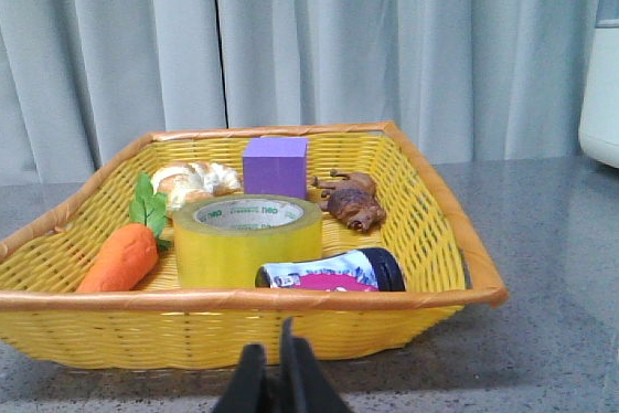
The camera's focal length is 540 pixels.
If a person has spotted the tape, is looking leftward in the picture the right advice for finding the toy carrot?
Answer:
Yes
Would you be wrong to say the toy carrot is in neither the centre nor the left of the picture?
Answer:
Yes
